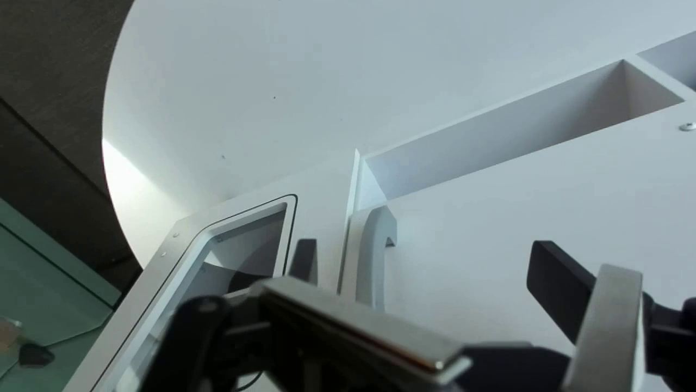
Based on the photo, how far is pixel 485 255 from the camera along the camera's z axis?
0.743 feet

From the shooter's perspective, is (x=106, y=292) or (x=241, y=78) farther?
(x=106, y=292)

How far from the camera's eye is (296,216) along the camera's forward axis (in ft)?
1.17

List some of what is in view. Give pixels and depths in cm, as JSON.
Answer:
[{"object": "handle", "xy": [375, 245], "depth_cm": 23.3}]

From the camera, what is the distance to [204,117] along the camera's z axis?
0.48 metres

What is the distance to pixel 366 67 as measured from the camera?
0.42m

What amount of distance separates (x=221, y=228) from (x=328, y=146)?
158 millimetres

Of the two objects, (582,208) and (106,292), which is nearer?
(582,208)

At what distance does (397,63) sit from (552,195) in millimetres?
238

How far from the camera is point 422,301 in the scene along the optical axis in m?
0.22

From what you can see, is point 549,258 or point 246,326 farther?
point 549,258

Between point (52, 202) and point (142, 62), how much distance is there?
1.58 metres

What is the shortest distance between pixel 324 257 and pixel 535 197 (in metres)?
0.15

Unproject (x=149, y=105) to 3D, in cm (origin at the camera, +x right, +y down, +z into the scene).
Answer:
(-23.8, -11.1, 47.6)

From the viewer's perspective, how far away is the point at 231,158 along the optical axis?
51.1cm

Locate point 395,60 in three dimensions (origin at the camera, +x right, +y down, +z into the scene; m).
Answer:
(0.047, -0.144, 0.416)

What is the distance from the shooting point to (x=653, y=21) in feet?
1.21

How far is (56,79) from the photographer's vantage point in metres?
1.32
